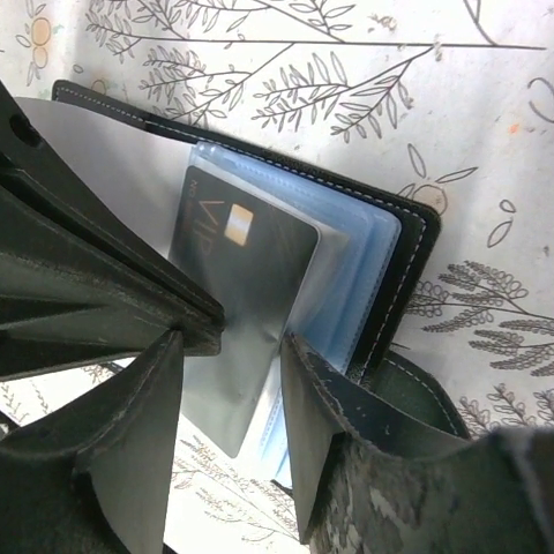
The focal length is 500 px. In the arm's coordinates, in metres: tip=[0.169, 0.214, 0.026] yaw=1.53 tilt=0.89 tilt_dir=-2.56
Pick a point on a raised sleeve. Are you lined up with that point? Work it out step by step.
Raised sleeve: at (247, 380)
Going straight down, the gripper lands at: (246, 337)
Error right in the image: about 0.000 m
Error up in the image: about -0.014 m
Image right, in the arm's axes = (cos(yaw), sin(yaw)) = (cos(1.53), sin(1.53)) = (0.041, 0.999)
Image up, in the arm's axes = (-sin(yaw), cos(yaw)) = (-0.999, 0.041)
Move = error right * image right + error up * image up = 0.000 * (0.041, 0.999) + (-0.014) * (-0.999, 0.041) = (0.014, -0.001) m
Goal = tip + move = (0.169, 0.214) + (0.014, -0.001) = (0.183, 0.213) m
Length of the move = sqrt(0.014^2 + (-0.001)^2) = 0.014 m
Lined up (within 0.02 m)? 0.014 < 0.02, so yes
